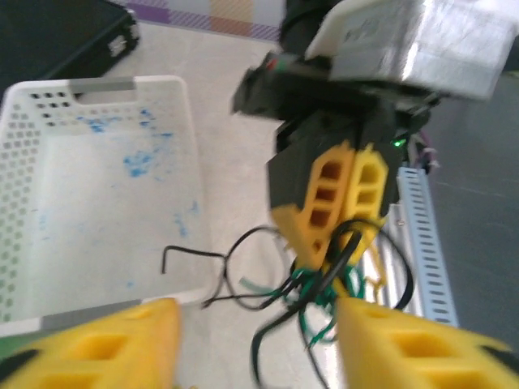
Using camera axes x right, y down, z forward, what displacement in centimetres would take the gripper's fingertips to the grey strip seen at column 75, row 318? Answer: (-15.0, 6.6, 16.8)
